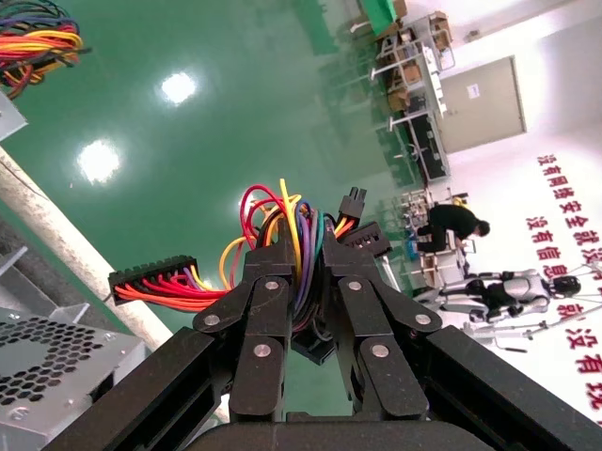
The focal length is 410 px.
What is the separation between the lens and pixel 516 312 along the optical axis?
471.1cm

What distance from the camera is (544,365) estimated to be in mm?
5759

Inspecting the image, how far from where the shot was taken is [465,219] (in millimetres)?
6456

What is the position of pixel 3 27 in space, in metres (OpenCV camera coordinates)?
(-0.164, -0.109, 0.216)

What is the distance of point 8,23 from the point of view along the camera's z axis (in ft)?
0.711

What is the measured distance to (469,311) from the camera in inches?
191.22

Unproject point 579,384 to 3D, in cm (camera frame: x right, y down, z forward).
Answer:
(362.0, 207.6, 547.2)

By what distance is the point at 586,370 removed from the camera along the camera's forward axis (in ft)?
18.238

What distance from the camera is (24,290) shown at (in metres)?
0.376

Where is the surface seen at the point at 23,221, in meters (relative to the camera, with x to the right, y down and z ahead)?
(-0.233, -0.004, 0.329)

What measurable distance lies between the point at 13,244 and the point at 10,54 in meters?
0.214

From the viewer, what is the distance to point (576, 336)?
5869 millimetres

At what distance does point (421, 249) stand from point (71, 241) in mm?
6652

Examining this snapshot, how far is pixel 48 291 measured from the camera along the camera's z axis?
392 mm
